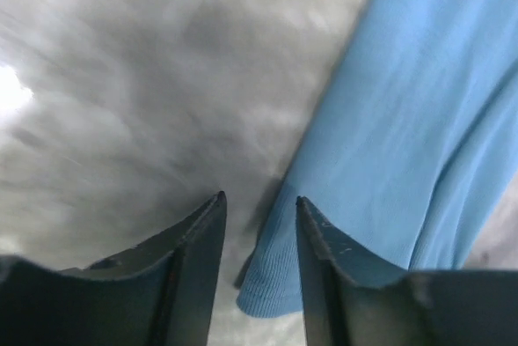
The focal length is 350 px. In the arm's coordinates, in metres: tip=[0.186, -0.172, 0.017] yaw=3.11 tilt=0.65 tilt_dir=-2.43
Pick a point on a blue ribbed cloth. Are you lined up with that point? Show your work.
Blue ribbed cloth: pixel (437, 104)
Where the gripper would land if it went straight down: (249, 191)
Gap right in the picture ≈ 0.107 m
Gap up in the picture ≈ 0.029 m
Picture right, in the arm's axes = (cos(yaw), sin(yaw)) = (cos(3.11), sin(3.11)) = (-1.000, 0.032)
Picture up, in the arm's axes = (-sin(yaw), cos(yaw)) = (-0.032, -1.000)
Move = gap right × picture right + gap up × picture up = 0.107 × (-1.000, 0.032) + 0.029 × (-0.032, -1.000) = (-0.108, -0.026) m
New position = tip + move = (0.186, -0.172) + (-0.108, -0.026) = (0.078, -0.198) m
Distance to move = √((-0.108)² + (-0.026)²) = 0.111 m
Lined up (within 0.02 m)? 0.111 ≥ 0.02, so no
